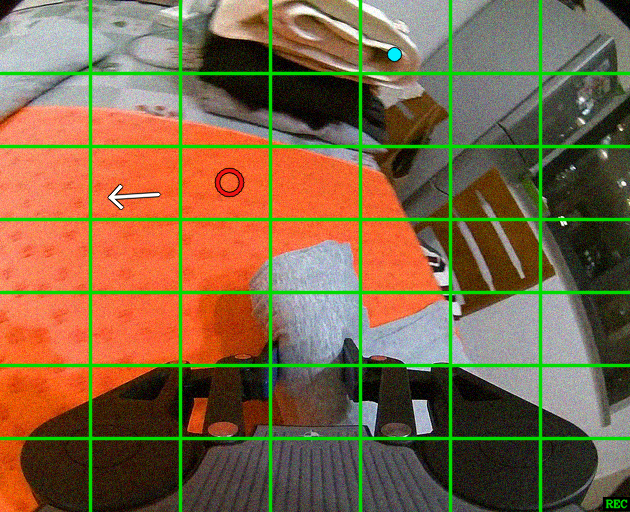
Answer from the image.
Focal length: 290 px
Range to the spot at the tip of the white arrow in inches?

about 7.1 in

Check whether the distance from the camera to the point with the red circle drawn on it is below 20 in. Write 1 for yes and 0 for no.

1

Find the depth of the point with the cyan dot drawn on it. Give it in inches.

about 10.5 in

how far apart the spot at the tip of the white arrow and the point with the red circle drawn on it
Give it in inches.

about 4.4 in

